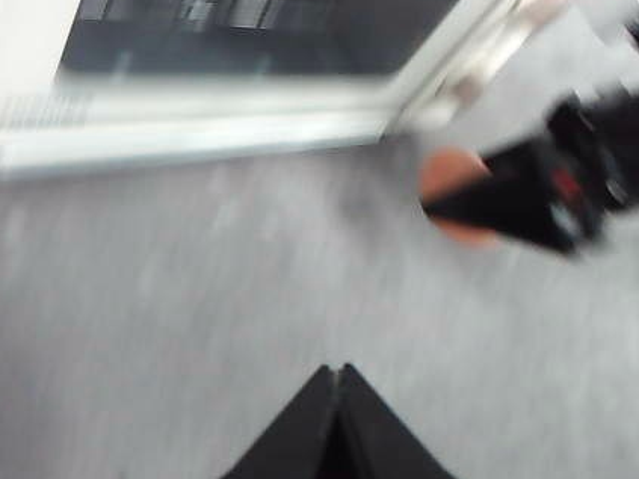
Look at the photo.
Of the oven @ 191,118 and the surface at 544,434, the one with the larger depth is the surface at 544,434.
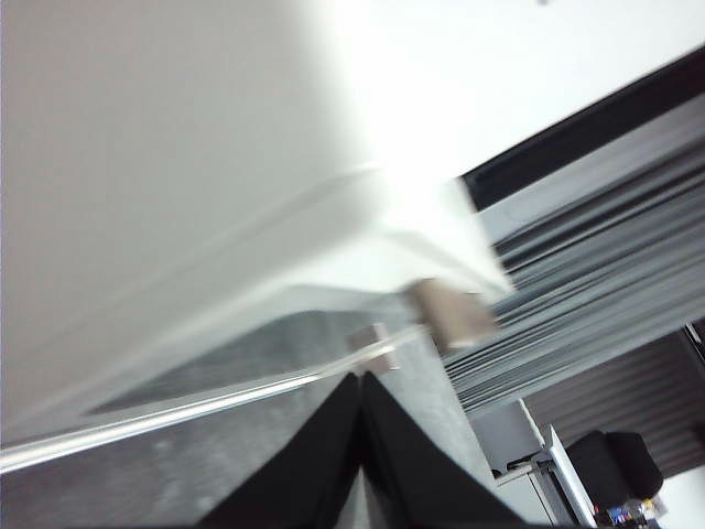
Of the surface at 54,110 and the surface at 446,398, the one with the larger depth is the surface at 446,398.
